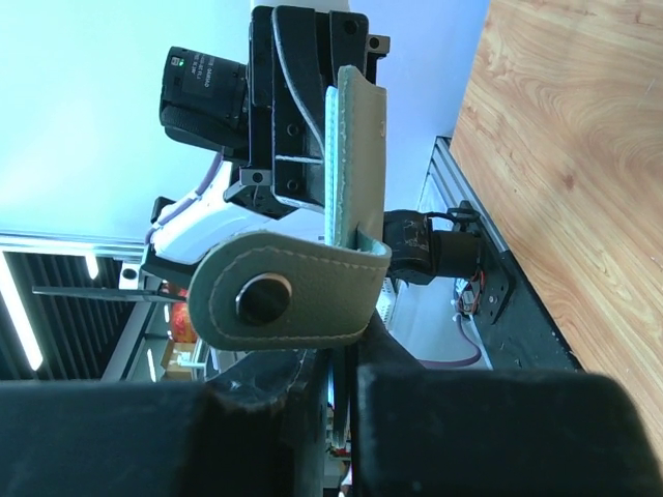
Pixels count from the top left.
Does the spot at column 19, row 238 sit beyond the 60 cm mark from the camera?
Yes
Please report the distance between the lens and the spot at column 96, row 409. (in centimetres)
It's 3.4 cm away.
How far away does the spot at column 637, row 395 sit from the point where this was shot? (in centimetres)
Estimated at 30.8 cm.
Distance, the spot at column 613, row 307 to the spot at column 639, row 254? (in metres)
0.049 m
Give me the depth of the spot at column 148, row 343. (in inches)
Depth: 179.9 in.
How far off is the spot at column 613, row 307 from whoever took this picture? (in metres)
The spot at column 613, row 307 sits about 0.339 m away.
